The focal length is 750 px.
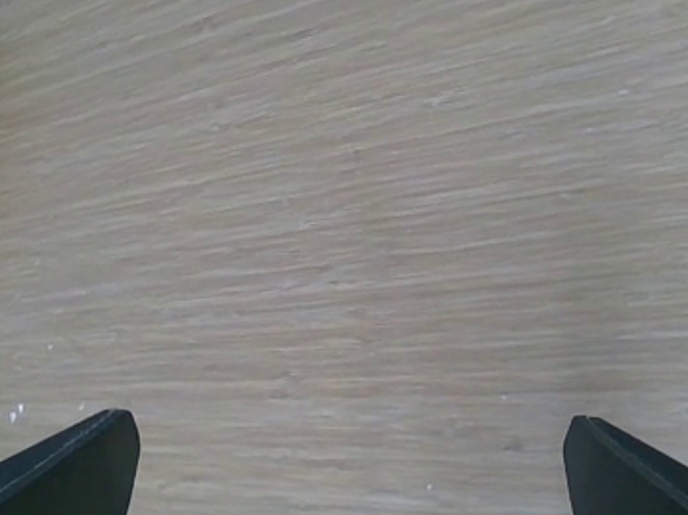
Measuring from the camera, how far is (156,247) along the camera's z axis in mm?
517

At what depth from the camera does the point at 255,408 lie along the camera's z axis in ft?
1.444

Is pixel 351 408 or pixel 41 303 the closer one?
pixel 351 408

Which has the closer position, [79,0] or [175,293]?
[175,293]

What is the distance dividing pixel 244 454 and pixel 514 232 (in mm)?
201

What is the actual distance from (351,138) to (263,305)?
113 mm

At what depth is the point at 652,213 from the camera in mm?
353

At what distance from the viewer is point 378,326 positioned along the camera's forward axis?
0.412 m

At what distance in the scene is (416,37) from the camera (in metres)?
0.451

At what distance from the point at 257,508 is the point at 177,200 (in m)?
0.217

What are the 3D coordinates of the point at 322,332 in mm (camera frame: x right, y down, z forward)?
(-12, 43, 430)

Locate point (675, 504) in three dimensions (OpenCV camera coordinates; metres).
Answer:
(0.043, 0.032, 0.094)

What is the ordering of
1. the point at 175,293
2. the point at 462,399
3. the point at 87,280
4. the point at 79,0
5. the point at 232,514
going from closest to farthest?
the point at 462,399 < the point at 232,514 < the point at 175,293 < the point at 87,280 < the point at 79,0

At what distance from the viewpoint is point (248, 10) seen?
53.0 centimetres

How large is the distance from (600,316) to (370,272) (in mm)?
130

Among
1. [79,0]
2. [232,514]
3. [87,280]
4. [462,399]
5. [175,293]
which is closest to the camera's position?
[462,399]

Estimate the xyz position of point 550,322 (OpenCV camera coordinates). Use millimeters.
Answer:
(101, 32, 363)

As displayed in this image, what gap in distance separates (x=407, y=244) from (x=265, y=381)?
118 mm

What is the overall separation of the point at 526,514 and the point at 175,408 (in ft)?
0.766

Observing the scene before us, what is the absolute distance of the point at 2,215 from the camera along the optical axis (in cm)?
61.8

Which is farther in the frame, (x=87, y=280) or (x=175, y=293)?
(x=87, y=280)

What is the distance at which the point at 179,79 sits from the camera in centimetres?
54.8

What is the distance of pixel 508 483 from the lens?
0.352 metres
